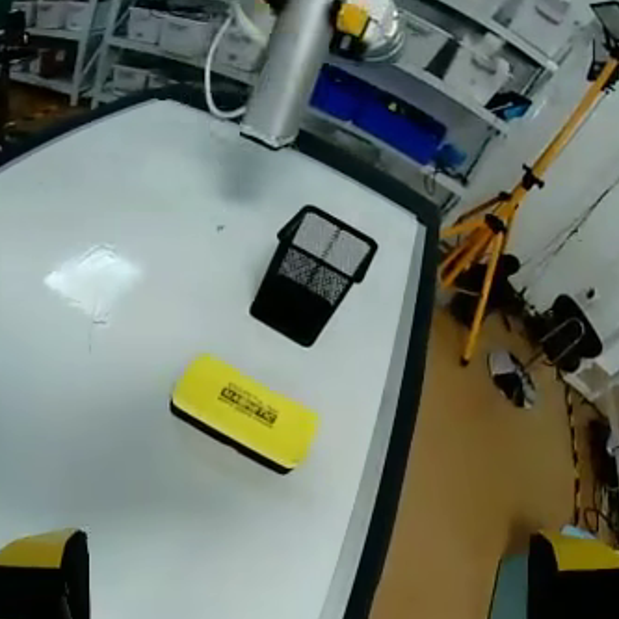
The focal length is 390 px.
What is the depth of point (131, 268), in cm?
35.1
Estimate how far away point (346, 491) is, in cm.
31.1
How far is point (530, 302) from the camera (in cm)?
249.0
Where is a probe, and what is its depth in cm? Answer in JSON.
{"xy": [283, 64], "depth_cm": 25.8}
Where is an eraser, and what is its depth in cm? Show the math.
Pixel: (244, 413)
Edges: (181, 378), (309, 449)
Apparent size = sqrt((309 - 181)^2 + (449 - 378)^2) = 146 px
Physical size ≈ 11.0 cm
Distance from the camera = focal length * physical size / apparent size = 390 * 11.0 / 146 = 29.4 cm
